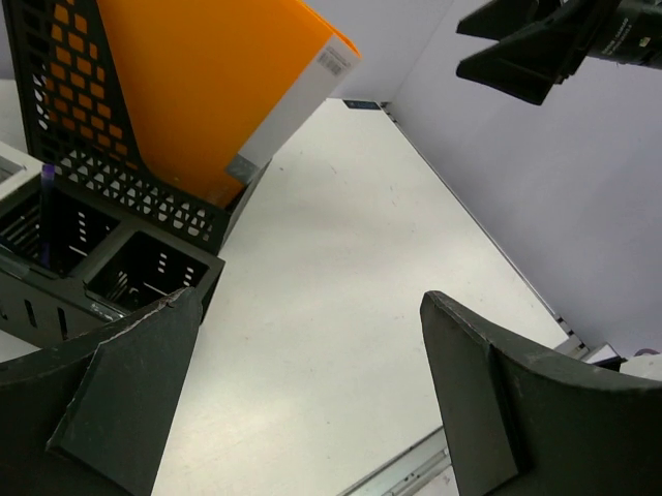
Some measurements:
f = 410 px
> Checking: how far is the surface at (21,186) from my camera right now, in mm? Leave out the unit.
357
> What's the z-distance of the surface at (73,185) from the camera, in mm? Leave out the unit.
379
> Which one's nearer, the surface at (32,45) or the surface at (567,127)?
surface at (32,45)
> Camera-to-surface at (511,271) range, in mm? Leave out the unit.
815
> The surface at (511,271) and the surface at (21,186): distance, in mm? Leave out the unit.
800
